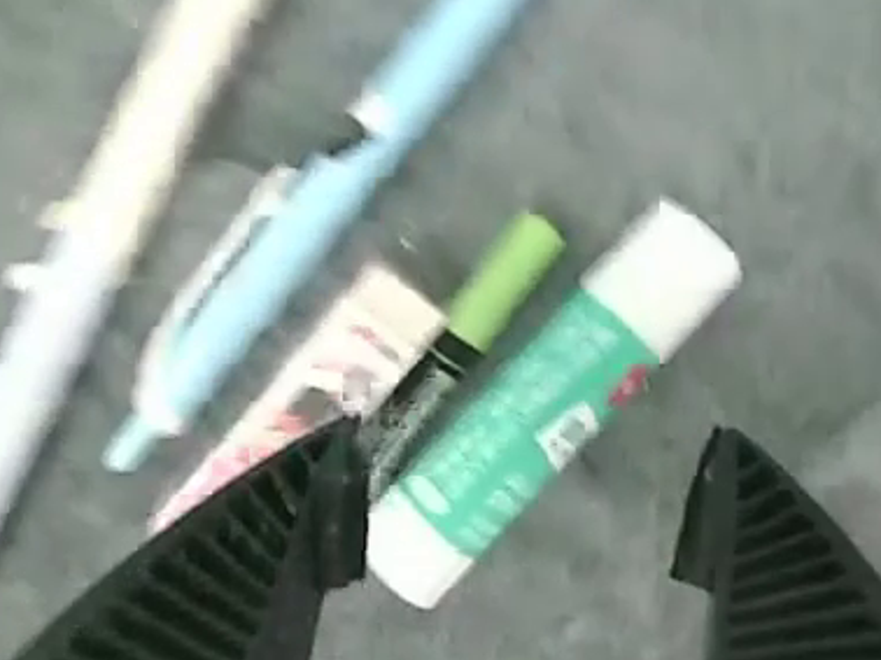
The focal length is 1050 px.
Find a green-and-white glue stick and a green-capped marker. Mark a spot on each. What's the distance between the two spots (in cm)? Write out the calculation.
Green-and-white glue stick: pixel (555, 399), depth ≈ 17.9 cm
Green-capped marker: pixel (478, 309), depth ≈ 18.7 cm
Offset across the image ≈ 2.0 cm
Depth offset = 18.7 − 17.9 = 0.8 cm
Distance = √(offset across the image² + depth offset²) = √(2.0² + 0.8²) = 2.2 cm
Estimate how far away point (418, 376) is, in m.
0.189
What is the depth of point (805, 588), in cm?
10.0
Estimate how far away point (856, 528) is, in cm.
20.6
